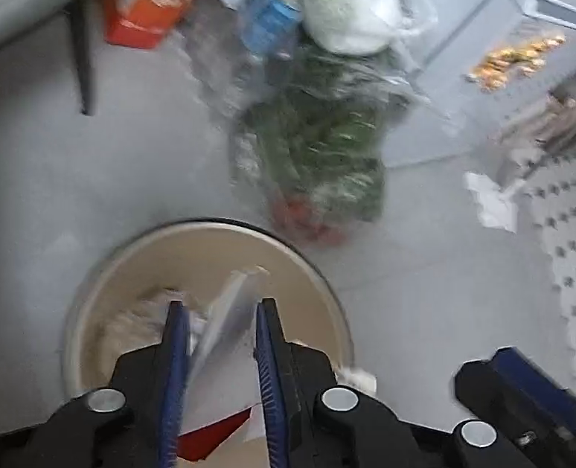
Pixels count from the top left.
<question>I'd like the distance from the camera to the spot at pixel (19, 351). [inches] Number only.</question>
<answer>24.9</answer>
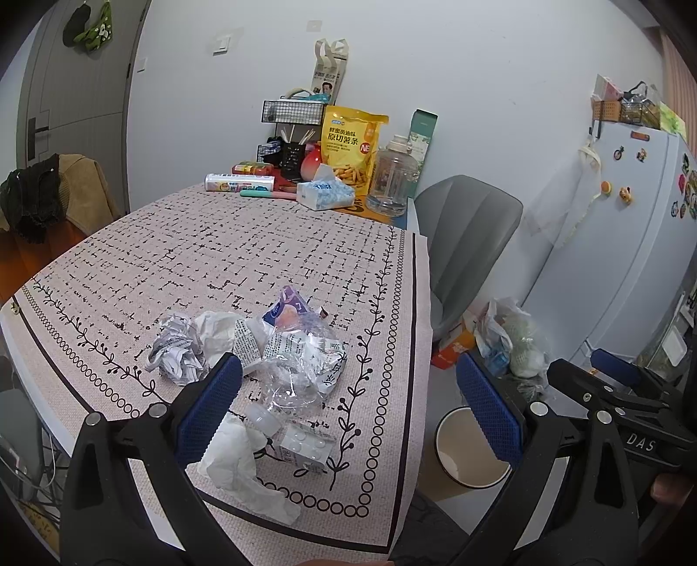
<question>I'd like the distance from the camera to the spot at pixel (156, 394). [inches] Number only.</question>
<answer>7.5</answer>
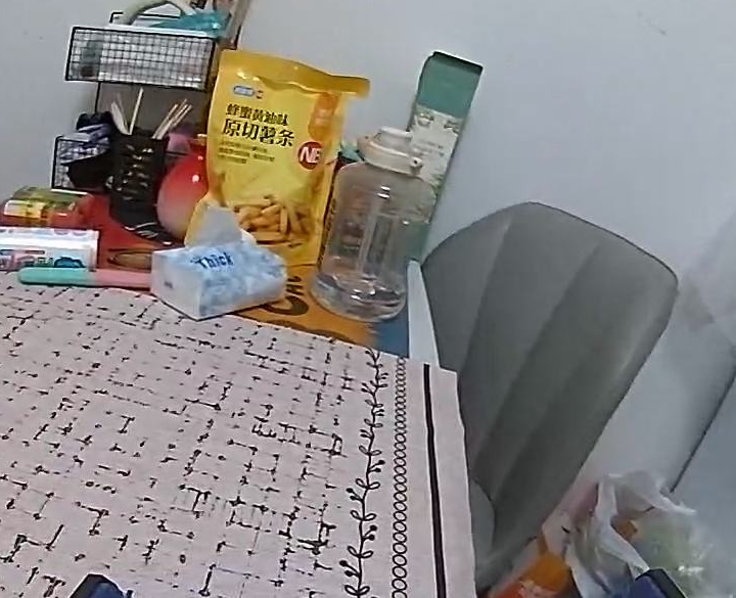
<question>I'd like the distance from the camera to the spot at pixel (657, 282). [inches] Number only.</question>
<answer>33.2</answer>
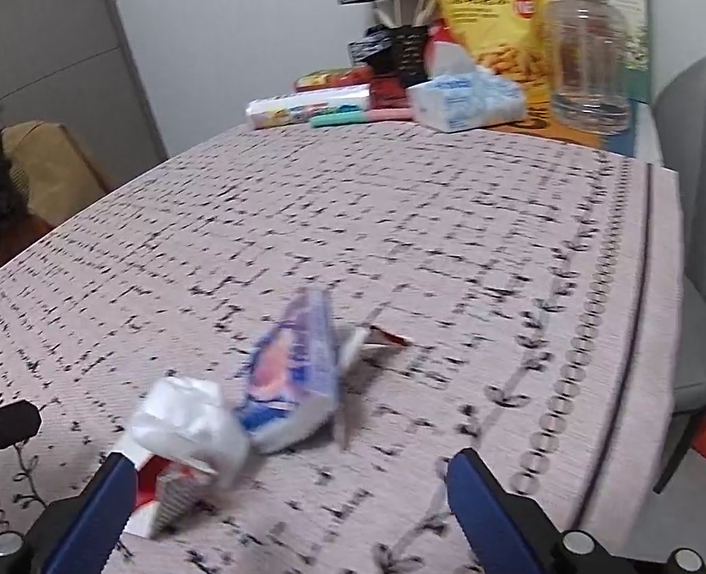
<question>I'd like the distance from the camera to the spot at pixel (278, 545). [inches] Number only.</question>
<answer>6.0</answer>
